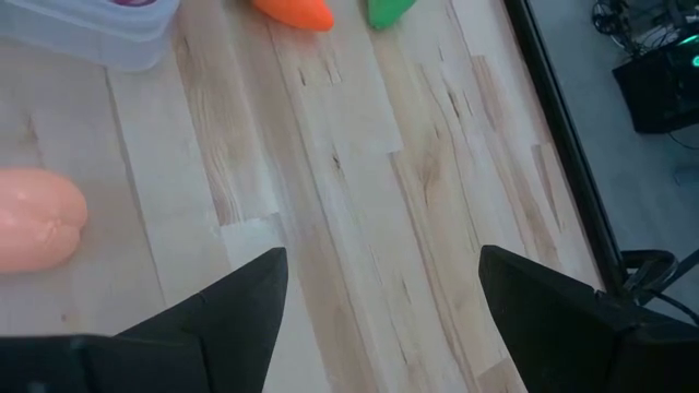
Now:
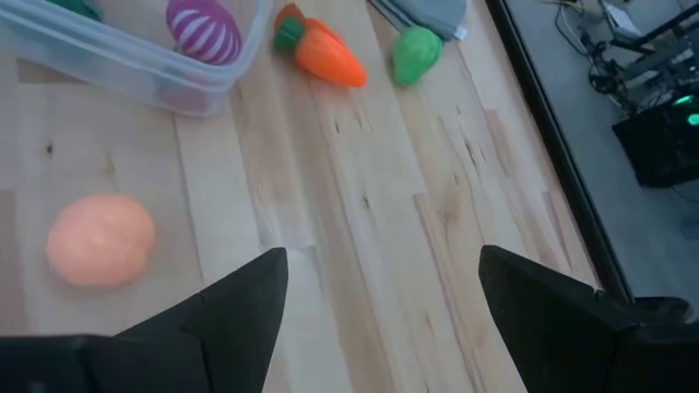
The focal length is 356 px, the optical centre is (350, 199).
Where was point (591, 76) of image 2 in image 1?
[594, 16]
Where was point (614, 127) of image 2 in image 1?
[614, 71]
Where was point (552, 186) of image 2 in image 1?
[542, 138]
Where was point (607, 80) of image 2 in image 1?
[612, 19]
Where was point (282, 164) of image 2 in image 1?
[238, 123]
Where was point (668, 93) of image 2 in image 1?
[675, 32]
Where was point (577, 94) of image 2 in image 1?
[578, 36]
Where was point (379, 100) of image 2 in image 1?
[351, 47]
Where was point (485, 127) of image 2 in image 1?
[471, 74]
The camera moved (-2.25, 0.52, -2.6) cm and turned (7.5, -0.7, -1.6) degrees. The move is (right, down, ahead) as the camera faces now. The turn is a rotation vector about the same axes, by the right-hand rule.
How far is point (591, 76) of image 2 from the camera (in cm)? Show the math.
Same point in image 1: (594, 16)
Lens distortion: small
Corrected for the turn = (594, 16) rotated by (-7.5, 0.7, 1.6) degrees = (591, 77)
Parallax in y = 77 - 76 = 1 px, too small to triangulate
Depth: about 259.8 cm
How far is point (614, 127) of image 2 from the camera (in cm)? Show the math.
Same point in image 1: (614, 71)
Lens distortion: small
Corrected for the turn = (614, 71) rotated by (-7.5, 0.7, 1.6) degrees = (614, 128)
Parallax in y = 128 - 127 = 1 px, too small to triangulate
Depth: about 252.7 cm
